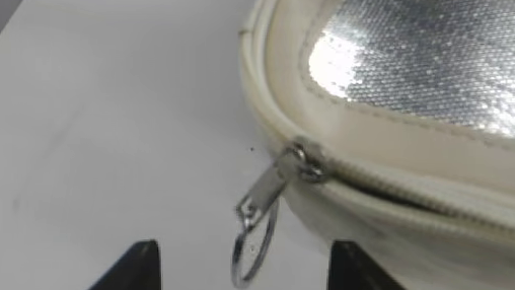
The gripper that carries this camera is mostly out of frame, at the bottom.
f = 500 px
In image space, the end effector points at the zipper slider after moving up.
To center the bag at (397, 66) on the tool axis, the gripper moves 3.9 centimetres right and 4.8 centimetres up.
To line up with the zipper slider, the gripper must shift right.
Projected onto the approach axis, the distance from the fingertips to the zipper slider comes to 0.7 centimetres.
